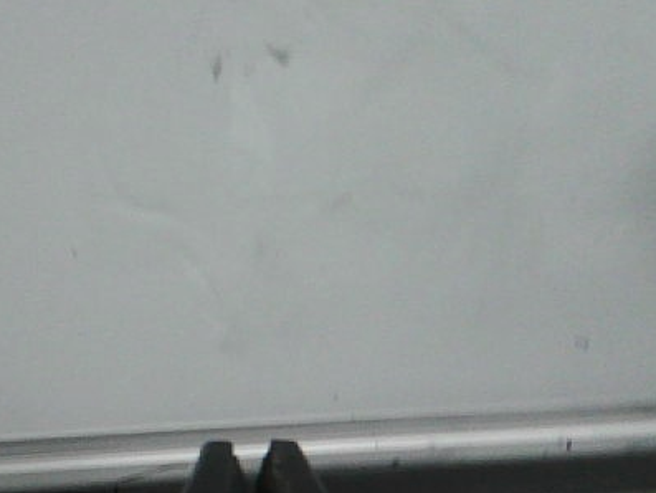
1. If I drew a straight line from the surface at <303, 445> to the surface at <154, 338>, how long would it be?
2.6 in.
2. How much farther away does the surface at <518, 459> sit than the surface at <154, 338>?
1.9 in.
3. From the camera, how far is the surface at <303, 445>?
10.8 in.
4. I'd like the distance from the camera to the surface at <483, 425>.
11.4 in.
